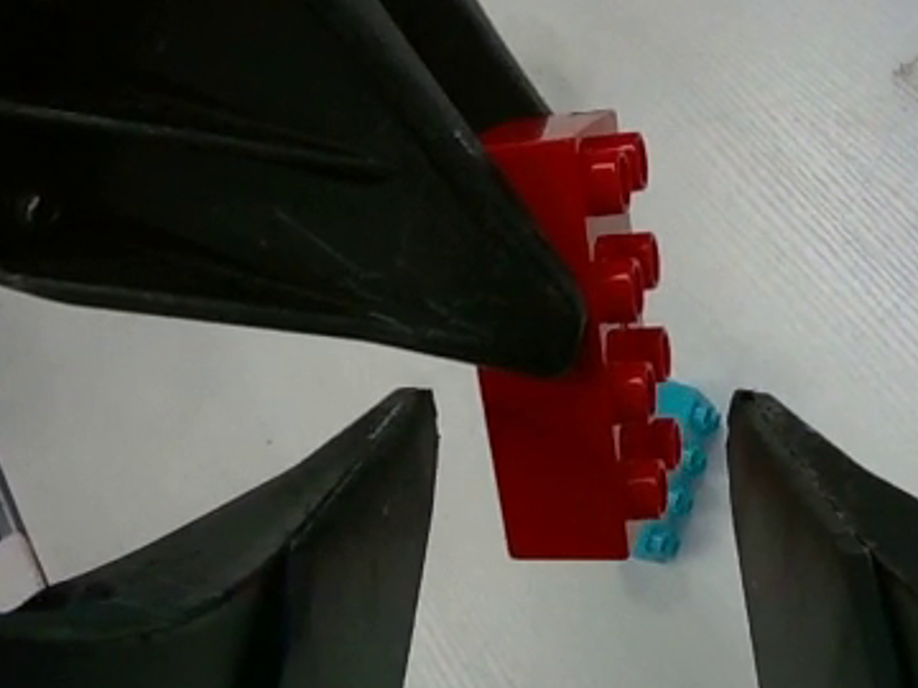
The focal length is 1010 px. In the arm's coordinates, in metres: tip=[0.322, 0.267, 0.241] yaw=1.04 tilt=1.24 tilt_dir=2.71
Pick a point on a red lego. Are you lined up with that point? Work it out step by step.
Red lego: at (582, 454)
Going straight down, the gripper lands at: (578, 411)
Offset right in the image ≈ 0.001 m
Offset up in the image ≈ -0.006 m
Image right, in the arm's axes = (cos(yaw), sin(yaw)) = (cos(1.04), sin(1.04)) = (0.506, 0.862)
Image up, in the arm's axes = (-sin(yaw), cos(yaw)) = (-0.862, 0.506)
Move = offset right * image right + offset up * image up = 0.001 * (0.506, 0.862) + (-0.006) * (-0.862, 0.506) = (0.006, -0.002) m
Target = tip + move = (0.322, 0.267) + (0.006, -0.002) = (0.328, 0.265) m
Distance to move = sqrt(0.006^2 + (-0.002)^2) = 0.006 m
Lined up (within 0.02 m)? 0.006 < 0.02, so yes
